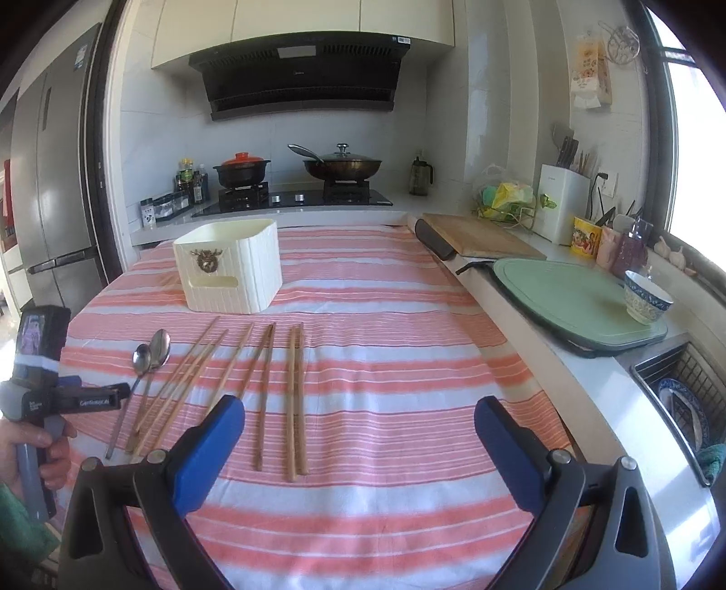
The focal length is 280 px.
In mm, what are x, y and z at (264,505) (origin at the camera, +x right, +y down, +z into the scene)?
(-76, 155, 177)

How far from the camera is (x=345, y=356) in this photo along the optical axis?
0.345 m

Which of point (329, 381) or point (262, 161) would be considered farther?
point (262, 161)

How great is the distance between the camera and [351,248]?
0.682 metres

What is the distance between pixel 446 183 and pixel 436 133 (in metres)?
0.280

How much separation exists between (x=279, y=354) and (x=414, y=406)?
0.586 ft

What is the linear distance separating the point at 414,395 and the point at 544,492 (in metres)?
0.238

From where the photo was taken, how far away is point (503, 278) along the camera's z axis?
387 millimetres

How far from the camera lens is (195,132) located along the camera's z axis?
104.1 centimetres

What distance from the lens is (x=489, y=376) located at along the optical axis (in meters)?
0.310

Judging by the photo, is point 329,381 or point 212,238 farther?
point 212,238

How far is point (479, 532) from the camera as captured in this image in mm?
155

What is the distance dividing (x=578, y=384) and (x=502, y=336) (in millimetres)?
170

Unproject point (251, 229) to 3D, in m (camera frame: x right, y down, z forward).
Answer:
(-0.195, -0.152, 0.466)

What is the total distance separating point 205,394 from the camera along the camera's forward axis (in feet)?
0.908

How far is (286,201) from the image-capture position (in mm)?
937

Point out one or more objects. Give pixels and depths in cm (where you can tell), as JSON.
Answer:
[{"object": "green mat", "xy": [571, 299], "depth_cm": 34.1}, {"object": "wooden board", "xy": [477, 233], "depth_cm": 58.7}, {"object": "cream utensil holder", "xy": [228, 268], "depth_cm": 37.9}, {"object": "sink", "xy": [689, 403]}, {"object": "red-lidded pot", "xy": [240, 167], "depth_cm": 91.8}, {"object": "pan", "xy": [343, 165], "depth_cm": 91.6}]

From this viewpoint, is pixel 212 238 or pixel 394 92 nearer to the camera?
pixel 212 238
